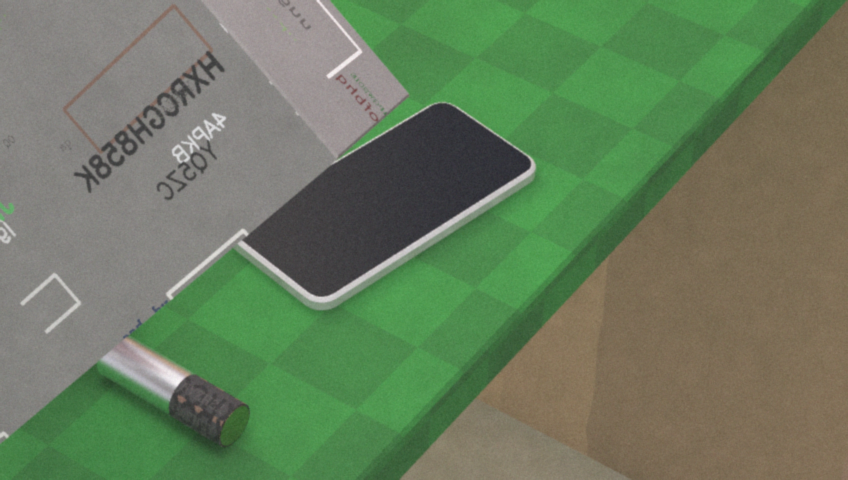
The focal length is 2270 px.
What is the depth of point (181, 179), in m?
0.682
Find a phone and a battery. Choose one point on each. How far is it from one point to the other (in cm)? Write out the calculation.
Phone: pixel (385, 205), depth ≈ 108.1 cm
Battery: pixel (176, 391), depth ≈ 97.4 cm
Offset across the image ≈ 12.0 cm
Depth offset = 108.1 − 97.4 = 10.7 cm
Straight-line distance = √(offset across the image² + depth offset²) = √(12.0² + 10.7²) = 16.1 cm
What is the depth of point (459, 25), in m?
1.197
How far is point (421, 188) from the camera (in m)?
1.090
